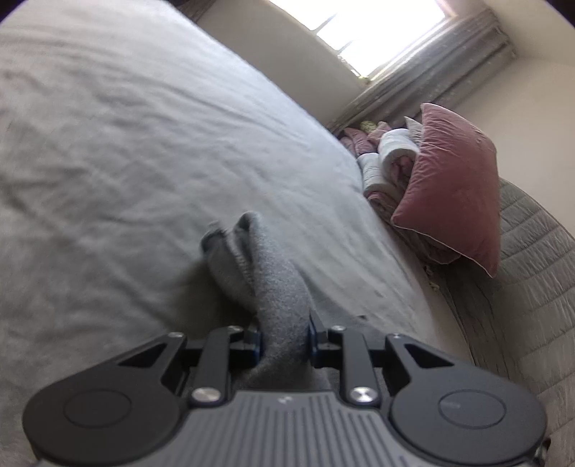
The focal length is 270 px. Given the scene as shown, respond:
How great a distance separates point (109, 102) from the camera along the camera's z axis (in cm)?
22.3

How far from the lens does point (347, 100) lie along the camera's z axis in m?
2.053

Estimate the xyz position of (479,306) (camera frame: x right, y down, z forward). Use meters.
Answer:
(0.710, 0.189, 0.778)

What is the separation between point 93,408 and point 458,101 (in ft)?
9.319

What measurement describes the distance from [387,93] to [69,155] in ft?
7.722

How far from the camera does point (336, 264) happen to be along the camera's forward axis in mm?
383

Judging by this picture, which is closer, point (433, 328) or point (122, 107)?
point (122, 107)

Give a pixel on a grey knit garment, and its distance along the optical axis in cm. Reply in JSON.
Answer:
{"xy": [266, 272], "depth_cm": 14.9}

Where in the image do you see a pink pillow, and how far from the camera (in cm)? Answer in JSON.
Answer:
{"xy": [452, 187], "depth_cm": 69.6}

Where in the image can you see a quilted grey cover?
[524,272]

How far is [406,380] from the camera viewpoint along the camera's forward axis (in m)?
0.070

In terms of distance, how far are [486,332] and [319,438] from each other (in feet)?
3.168

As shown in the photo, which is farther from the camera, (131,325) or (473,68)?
(473,68)

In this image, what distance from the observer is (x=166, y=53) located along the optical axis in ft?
1.422

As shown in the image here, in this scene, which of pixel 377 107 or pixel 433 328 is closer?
pixel 433 328

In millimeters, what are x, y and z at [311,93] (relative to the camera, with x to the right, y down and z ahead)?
(233, -1395, 2042)

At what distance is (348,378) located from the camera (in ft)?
0.236

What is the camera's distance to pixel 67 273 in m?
0.118

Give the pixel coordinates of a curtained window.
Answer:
(377,32)

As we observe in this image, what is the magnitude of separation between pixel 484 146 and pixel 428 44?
1.683 m

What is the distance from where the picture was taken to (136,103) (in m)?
0.259
